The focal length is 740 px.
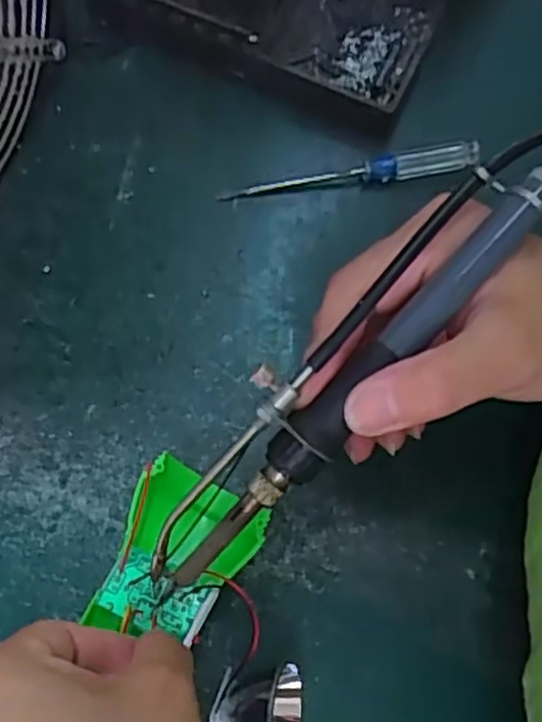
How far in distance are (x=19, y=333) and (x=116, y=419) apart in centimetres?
6.2

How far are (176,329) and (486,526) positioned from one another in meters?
0.16

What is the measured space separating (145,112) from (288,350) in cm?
14.3

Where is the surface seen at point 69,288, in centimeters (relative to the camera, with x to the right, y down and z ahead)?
(-9.4, -3.3, 34.5)

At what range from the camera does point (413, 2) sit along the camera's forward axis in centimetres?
40.3

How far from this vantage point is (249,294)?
1.143 feet

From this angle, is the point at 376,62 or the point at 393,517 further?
the point at 376,62

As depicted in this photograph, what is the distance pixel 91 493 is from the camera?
308mm

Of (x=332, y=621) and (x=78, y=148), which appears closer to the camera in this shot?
(x=332, y=621)

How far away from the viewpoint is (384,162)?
1.203 ft

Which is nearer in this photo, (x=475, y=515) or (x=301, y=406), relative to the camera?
(x=301, y=406)

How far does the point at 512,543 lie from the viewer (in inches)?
12.13

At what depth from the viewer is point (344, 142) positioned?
0.38 meters

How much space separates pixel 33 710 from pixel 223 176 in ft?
0.86

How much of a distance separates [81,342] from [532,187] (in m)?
0.20

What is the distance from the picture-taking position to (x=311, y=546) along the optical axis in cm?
30.5

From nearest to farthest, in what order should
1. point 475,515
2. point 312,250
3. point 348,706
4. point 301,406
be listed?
point 301,406 < point 348,706 < point 475,515 < point 312,250

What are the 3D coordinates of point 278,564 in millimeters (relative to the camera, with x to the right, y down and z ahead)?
(3, 86, 302)

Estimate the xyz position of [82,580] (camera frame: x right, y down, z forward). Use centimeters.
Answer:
(-7.9, 9.2, 29.4)

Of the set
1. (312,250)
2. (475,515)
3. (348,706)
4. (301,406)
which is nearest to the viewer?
(301,406)

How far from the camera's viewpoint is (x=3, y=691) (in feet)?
0.59

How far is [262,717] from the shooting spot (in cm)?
25.2

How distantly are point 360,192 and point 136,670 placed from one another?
10.00 inches
